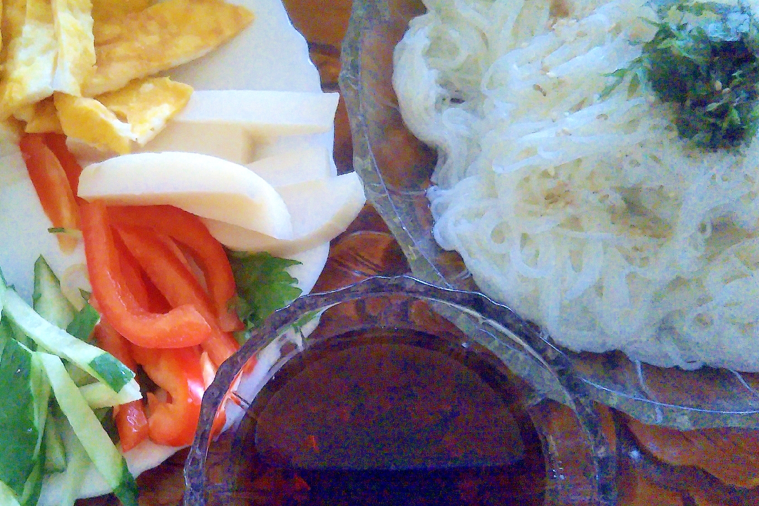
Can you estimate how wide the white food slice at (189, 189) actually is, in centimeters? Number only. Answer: 1.5
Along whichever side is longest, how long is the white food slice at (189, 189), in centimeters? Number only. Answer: 5.5
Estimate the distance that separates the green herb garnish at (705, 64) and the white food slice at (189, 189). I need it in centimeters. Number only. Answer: 12.7
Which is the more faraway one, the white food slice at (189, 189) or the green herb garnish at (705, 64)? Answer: white food slice
